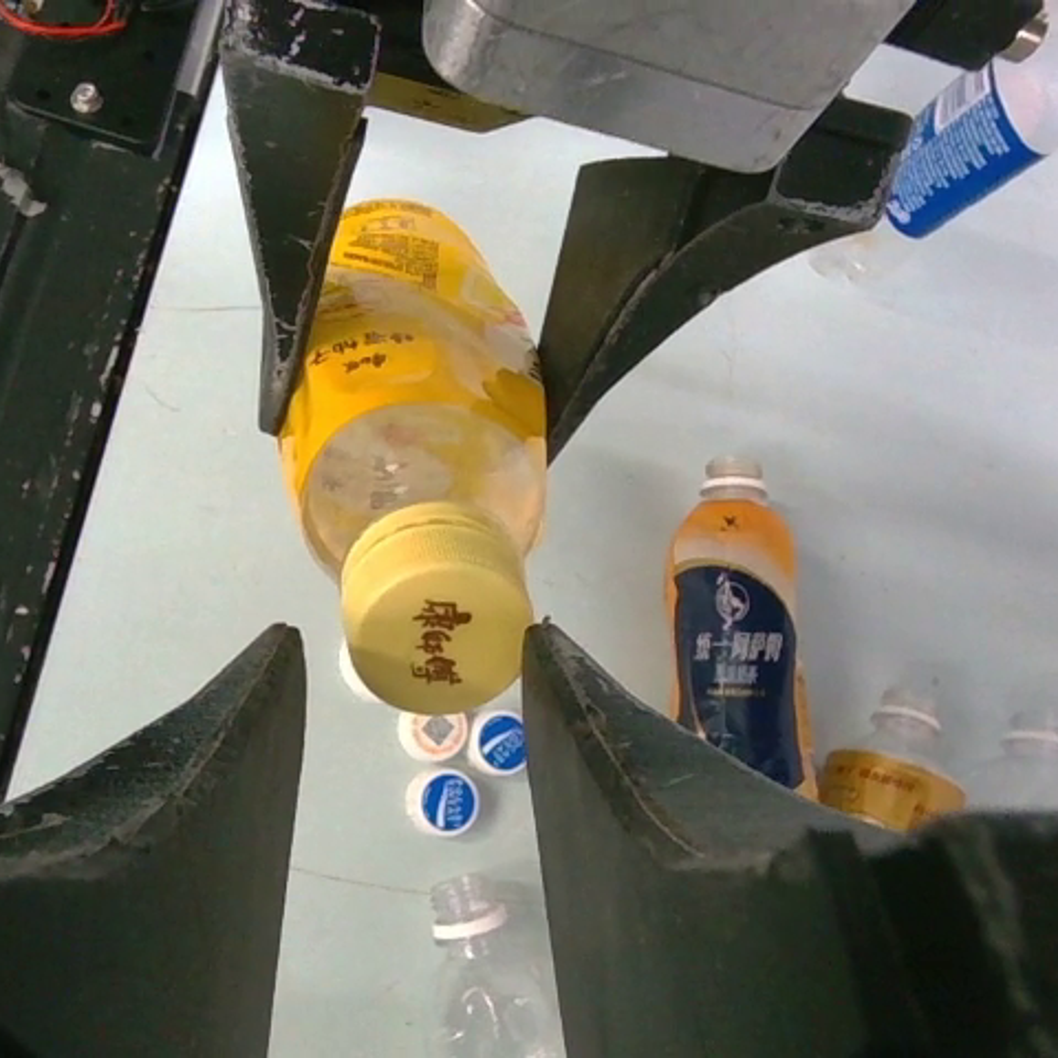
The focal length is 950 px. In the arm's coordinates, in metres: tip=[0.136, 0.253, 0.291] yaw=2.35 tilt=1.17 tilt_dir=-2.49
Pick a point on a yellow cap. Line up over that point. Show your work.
Yellow cap: at (435, 594)
Going straight down, the gripper lands at: (408, 644)
Offset right in the image: about 0.002 m
Offset up in the image: about 0.006 m
Image right, in the arm's axes = (cos(yaw), sin(yaw)) = (cos(2.35), sin(2.35)) = (-0.703, 0.711)
Image up, in the arm's axes = (-sin(yaw), cos(yaw)) = (-0.711, -0.703)
Move = offset right * image right + offset up * image up = 0.002 * (-0.703, 0.711) + 0.006 * (-0.711, -0.703) = (-0.006, -0.003) m
Target = tip + move = (0.136, 0.253) + (-0.006, -0.003) = (0.130, 0.250) m
Length of the move = sqrt((-0.006)^2 + (-0.003)^2) = 0.007 m
Lined up already (within 0.02 m)? 0.007 < 0.02, so yes
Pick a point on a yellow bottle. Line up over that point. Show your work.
Yellow bottle: at (415, 428)
Going straight down, the gripper lands at: (408, 644)
Offset right in the image: about 0.006 m
Offset up in the image: about 0.043 m
Image right, in the arm's axes = (cos(yaw), sin(yaw)) = (cos(2.35), sin(2.35)) = (-0.703, 0.711)
Image up, in the arm's axes = (-sin(yaw), cos(yaw)) = (-0.711, -0.703)
Move = offset right * image right + offset up * image up = 0.006 * (-0.703, 0.711) + 0.043 * (-0.711, -0.703) = (-0.035, -0.026) m
Target = tip + move = (0.136, 0.253) + (-0.035, -0.026) = (0.101, 0.227) m
Length of the move = sqrt((-0.035)^2 + (-0.026)^2) = 0.044 m
Lined up already (within 0.02 m)? 0.044 >= 0.02, so no
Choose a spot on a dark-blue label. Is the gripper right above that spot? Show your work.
Dark-blue label: at (732, 627)
Going straight down, the gripper lands at: (408, 644)
Offset right in the image: about 0.215 m
Offset up in the image: about 0.047 m
Image right, in the arm's axes = (cos(yaw), sin(yaw)) = (cos(2.35), sin(2.35)) = (-0.703, 0.711)
Image up, in the arm's axes = (-sin(yaw), cos(yaw)) = (-0.711, -0.703)
Move = offset right * image right + offset up * image up = 0.215 * (-0.703, 0.711) + 0.047 * (-0.711, -0.703) = (-0.185, 0.120) m
Target = tip + move = (0.136, 0.253) + (-0.185, 0.120) = (-0.049, 0.373) m
Length of the move = sqrt((-0.185)^2 + 0.120^2) = 0.221 m
Lined up (within 0.02 m)? 0.221 >= 0.02, so no
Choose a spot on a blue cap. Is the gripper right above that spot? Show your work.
Blue cap: at (499, 748)
Going straight down, the gripper lands at: (408, 644)
Offset right in the image: about 0.116 m
Offset up in the image: about -0.005 m
Image right, in the arm's axes = (cos(yaw), sin(yaw)) = (cos(2.35), sin(2.35)) = (-0.703, 0.711)
Image up, in the arm's axes = (-sin(yaw), cos(yaw)) = (-0.711, -0.703)
Move = offset right * image right + offset up * image up = 0.116 * (-0.703, 0.711) + (-0.005) * (-0.711, -0.703) = (-0.078, 0.086) m
Target = tip + move = (0.136, 0.253) + (-0.078, 0.086) = (0.058, 0.339) m
Length of the move = sqrt((-0.078)^2 + 0.086^2) = 0.116 m
Lined up (within 0.02 m)? 0.116 >= 0.02, so no
